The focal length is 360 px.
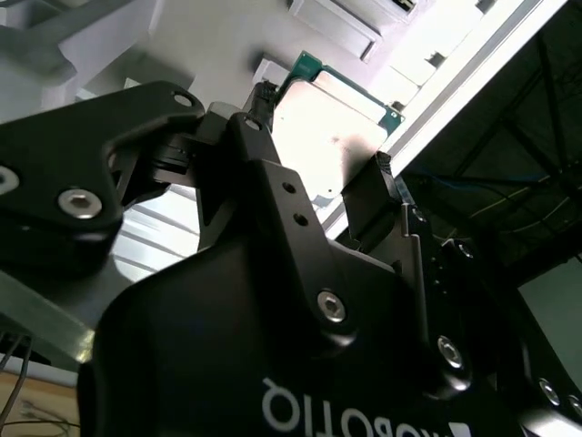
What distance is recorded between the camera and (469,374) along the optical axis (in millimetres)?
76

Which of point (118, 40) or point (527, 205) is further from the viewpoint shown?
point (527, 205)

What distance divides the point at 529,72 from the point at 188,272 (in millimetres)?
1297

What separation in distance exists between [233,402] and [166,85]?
9.4 centimetres

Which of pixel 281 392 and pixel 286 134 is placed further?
pixel 286 134

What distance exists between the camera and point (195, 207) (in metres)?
0.330

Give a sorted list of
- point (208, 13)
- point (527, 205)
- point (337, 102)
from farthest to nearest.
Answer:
point (527, 205) > point (208, 13) > point (337, 102)

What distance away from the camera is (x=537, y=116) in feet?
3.767

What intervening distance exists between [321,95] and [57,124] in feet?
0.303

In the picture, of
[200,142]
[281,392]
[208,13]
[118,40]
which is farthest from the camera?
[208,13]

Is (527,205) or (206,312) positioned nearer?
(206,312)

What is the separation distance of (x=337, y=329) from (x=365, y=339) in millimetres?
15

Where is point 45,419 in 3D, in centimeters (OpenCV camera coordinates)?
(-66.7, 55.4, 97.8)

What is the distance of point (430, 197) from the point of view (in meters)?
1.355

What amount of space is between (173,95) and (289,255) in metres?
0.067

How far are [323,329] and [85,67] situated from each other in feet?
0.452

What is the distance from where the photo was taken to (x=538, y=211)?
1405mm

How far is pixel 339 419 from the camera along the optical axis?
62 mm

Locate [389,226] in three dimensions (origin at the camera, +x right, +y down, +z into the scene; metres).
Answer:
(0.037, 0.003, 0.132)

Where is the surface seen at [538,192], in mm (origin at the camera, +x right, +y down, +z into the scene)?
(943, -93, 1346)

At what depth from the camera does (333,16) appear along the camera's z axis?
0.213m

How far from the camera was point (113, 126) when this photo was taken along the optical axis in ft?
0.276

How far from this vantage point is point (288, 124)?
14.4 centimetres
